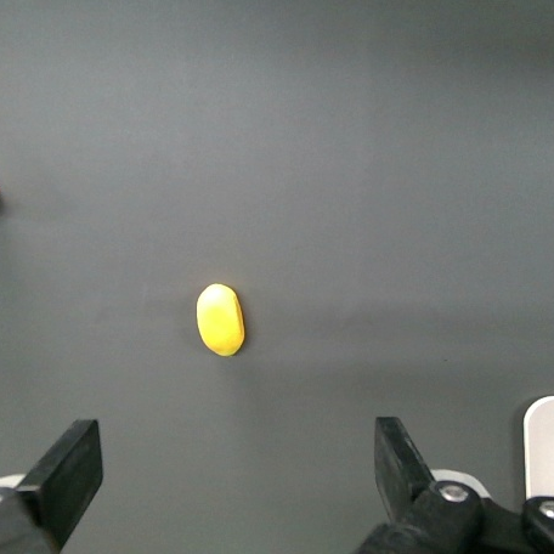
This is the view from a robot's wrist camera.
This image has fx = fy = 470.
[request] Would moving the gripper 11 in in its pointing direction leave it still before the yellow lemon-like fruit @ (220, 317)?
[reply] yep
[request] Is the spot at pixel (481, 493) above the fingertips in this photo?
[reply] nope
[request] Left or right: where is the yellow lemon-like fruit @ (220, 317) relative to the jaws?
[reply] left
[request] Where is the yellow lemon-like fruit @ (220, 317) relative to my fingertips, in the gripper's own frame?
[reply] 1.5 in to the left, then 2.4 in down, then 14.0 in forward
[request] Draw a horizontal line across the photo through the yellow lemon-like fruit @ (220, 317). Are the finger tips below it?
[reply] yep
